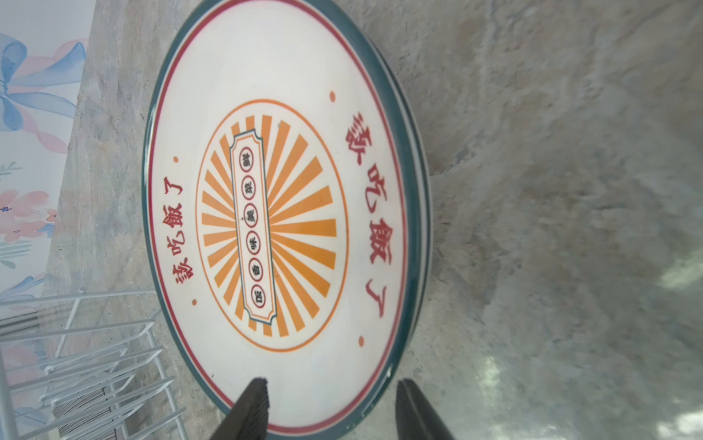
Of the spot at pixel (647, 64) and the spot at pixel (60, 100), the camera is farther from the spot at pixel (60, 100).
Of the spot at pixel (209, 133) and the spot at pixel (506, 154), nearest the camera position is the spot at pixel (506, 154).
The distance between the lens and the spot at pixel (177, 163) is 18.5 centimeters.
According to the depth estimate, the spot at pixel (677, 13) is 8.5 centimeters from the camera.
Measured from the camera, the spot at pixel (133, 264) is 31.0 centimeters away.
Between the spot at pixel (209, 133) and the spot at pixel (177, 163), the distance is 3.5 centimeters.
